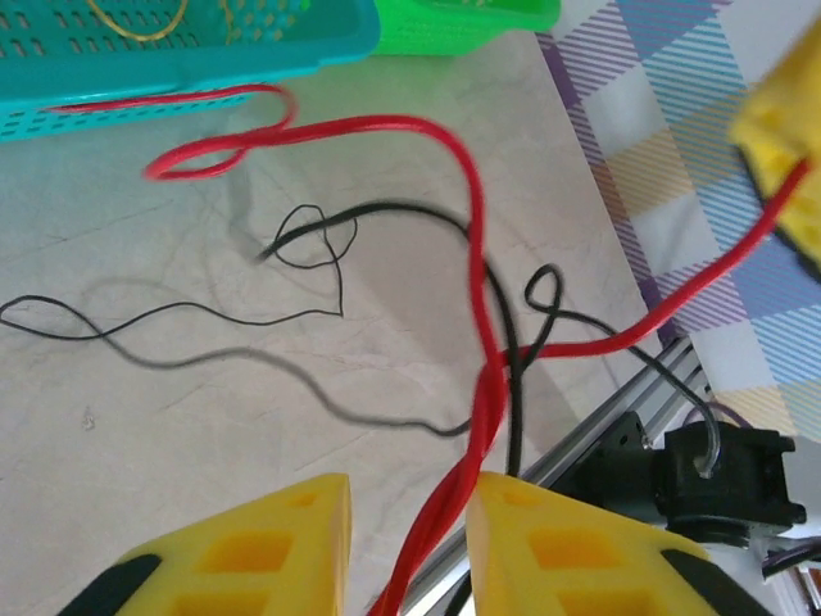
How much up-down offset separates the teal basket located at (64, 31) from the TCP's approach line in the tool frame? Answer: 8.9cm up
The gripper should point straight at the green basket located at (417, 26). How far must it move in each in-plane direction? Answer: 1.1cm right and 9.8cm up
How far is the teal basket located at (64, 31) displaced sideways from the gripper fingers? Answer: 18.5cm left
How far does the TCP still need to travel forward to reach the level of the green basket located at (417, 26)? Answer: 35.1cm
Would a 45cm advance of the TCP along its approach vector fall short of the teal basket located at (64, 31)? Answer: No
